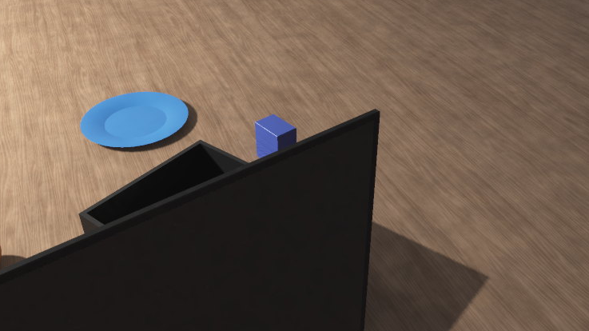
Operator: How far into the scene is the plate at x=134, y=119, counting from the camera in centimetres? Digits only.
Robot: 158
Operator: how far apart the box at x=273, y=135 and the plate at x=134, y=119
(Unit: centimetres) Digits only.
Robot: 43
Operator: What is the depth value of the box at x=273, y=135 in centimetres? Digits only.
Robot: 135
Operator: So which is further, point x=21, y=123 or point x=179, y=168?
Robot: point x=21, y=123
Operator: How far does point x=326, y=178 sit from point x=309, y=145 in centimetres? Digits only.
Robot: 6
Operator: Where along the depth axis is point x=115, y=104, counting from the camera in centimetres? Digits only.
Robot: 164
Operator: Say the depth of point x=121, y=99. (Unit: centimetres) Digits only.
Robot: 165
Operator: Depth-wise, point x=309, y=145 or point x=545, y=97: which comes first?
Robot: point x=309, y=145
